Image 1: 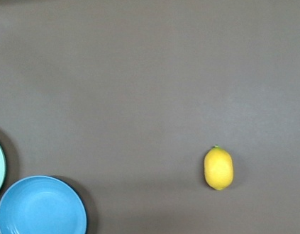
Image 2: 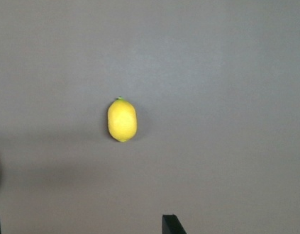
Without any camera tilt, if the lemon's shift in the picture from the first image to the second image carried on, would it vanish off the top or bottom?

Top.

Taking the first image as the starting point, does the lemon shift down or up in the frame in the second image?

Up.

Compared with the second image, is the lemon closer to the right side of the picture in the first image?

Yes.

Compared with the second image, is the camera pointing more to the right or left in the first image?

Left.

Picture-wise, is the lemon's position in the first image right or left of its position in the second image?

Right.

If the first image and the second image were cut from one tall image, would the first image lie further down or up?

Up.

